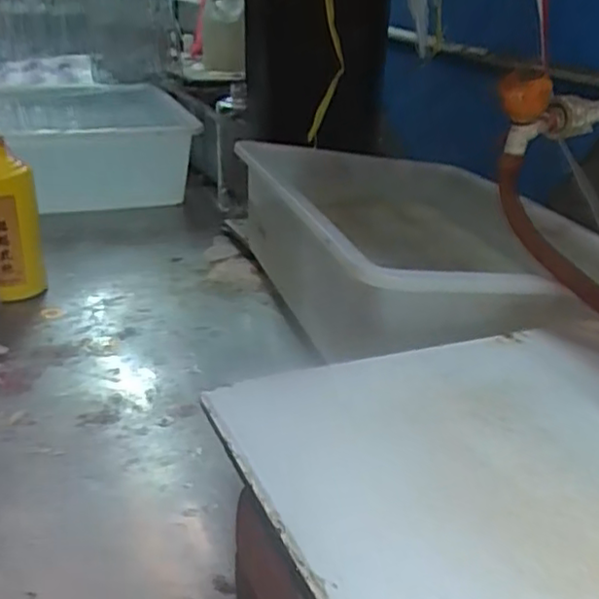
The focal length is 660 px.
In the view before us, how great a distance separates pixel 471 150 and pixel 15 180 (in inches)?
36.24

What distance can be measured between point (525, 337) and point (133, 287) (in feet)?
1.69

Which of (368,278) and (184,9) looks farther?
(184,9)

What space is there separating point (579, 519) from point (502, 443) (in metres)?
0.08

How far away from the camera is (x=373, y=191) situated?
0.98 metres

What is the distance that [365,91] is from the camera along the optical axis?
1.11 meters

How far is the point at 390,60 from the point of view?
42.05 inches

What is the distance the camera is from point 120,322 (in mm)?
806

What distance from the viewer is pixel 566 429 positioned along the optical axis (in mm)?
477

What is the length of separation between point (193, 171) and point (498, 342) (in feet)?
2.89

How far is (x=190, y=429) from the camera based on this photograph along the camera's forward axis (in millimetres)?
644

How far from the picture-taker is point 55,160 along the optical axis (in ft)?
3.35

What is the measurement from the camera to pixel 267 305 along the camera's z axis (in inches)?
35.15

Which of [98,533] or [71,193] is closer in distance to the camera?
[98,533]

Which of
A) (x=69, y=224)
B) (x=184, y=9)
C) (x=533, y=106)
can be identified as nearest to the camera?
(x=533, y=106)

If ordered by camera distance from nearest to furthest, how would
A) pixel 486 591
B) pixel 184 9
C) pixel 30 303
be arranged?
pixel 486 591 → pixel 30 303 → pixel 184 9

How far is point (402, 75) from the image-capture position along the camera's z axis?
110.3 centimetres

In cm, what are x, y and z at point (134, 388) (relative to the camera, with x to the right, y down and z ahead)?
(-17.0, 9.2, 68.9)

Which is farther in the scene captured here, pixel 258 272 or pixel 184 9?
pixel 184 9

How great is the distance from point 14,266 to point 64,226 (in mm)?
264

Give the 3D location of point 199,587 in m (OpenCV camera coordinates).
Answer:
(-0.071, 0.207, 0.477)

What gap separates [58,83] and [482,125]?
0.80m

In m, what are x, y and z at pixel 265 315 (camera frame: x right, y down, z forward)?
(-0.044, 0.021, 0.863)
